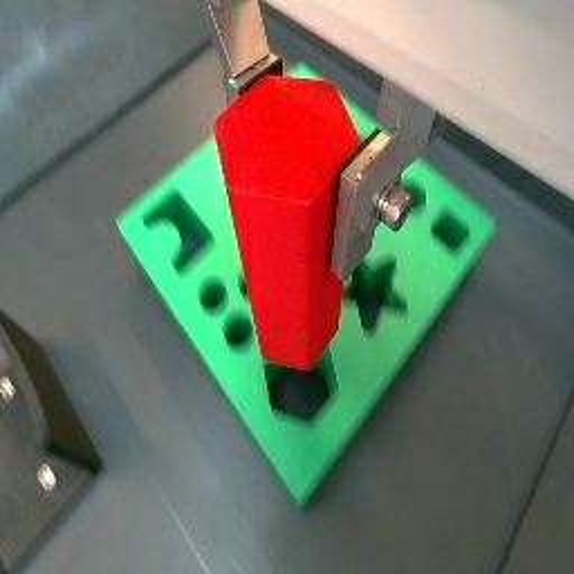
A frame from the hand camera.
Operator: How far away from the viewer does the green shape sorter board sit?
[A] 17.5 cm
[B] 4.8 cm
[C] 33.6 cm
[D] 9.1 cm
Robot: C
